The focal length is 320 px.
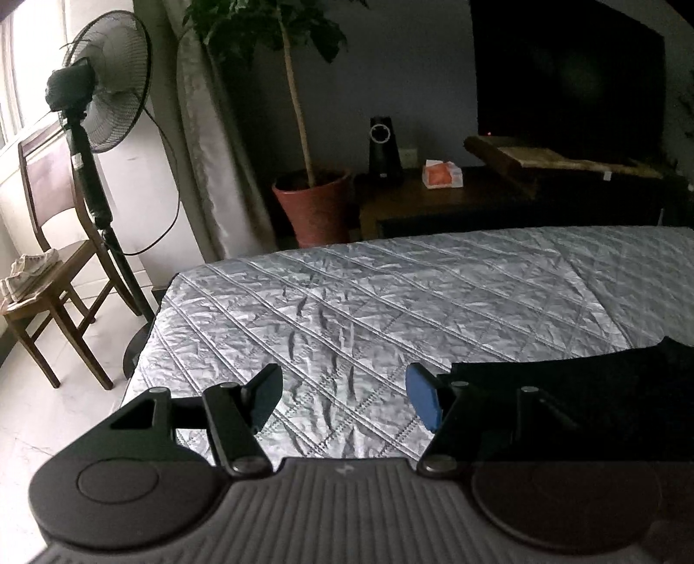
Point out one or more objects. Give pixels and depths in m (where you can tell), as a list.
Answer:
- dark cabinet (477, 203): 0.876 m
- fan (95, 129): 0.556 m
- wooden chair (47, 269)
- potted plant (312, 203): 0.867 m

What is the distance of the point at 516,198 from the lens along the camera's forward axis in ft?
2.869

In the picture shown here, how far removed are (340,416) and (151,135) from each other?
0.879 metres

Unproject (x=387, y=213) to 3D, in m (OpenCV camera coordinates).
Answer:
(0.122, -0.230, 0.896)

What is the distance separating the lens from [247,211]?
946 mm

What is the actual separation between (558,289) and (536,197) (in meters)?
0.634

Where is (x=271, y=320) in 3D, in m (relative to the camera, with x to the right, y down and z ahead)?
(-0.092, 0.033, 0.404)

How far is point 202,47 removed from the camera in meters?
0.655

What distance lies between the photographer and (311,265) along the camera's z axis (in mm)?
491

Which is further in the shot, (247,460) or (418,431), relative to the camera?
(418,431)

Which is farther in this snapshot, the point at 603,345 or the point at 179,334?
the point at 179,334

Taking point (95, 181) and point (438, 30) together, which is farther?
point (438, 30)

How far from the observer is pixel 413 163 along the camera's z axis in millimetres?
1175

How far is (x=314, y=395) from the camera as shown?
1.009 feet

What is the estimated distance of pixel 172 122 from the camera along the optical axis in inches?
29.42

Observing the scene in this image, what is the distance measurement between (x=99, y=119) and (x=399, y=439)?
919 mm

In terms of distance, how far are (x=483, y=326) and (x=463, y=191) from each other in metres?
0.736

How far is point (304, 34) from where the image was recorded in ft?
1.967
